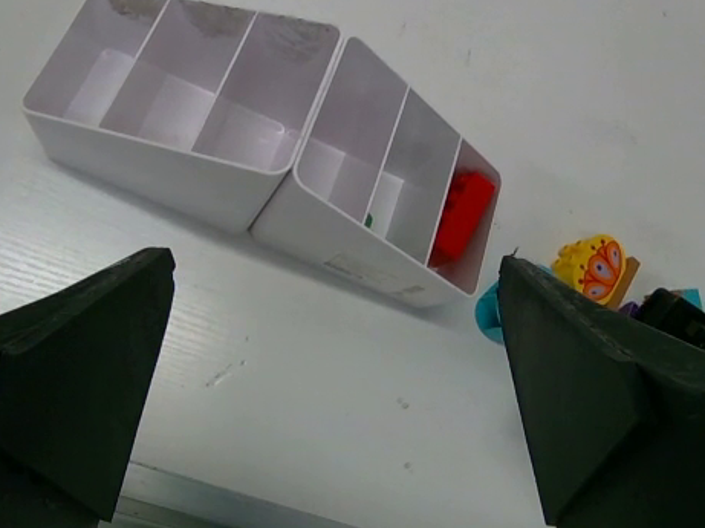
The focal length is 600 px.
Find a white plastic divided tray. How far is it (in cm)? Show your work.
Position in the image: (178, 101)
Edge pixels: (61, 40), (301, 137)
Size in the image = √((301 − 61)² + (137 − 40)²) = 259 px
Physical size ≈ 16.4 cm
Distance from the camera = focal length × physical size / size in the image = 600 × 16.4 / 259 = 38.0 cm
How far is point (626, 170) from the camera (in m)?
0.551
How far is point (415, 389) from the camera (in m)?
0.423
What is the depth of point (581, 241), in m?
0.481
